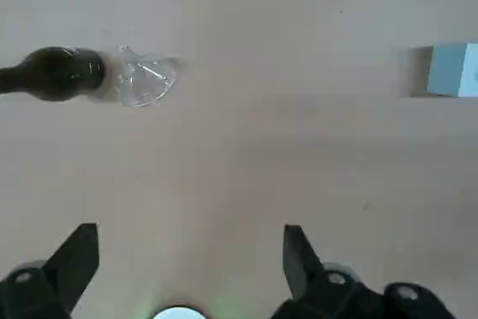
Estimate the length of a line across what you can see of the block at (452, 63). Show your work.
Actual size ≈ 9.0 cm
Edge pixels: (452, 44), (452, 95)
Size in pixels = 95 − 44 = 51 px
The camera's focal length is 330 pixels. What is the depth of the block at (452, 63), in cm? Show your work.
Depth = focal length × actual size / size in pixels = 330 × 9.0 / 51 = 58.2 cm
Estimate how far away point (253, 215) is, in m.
0.684
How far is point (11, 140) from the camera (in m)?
0.652
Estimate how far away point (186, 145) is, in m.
0.654
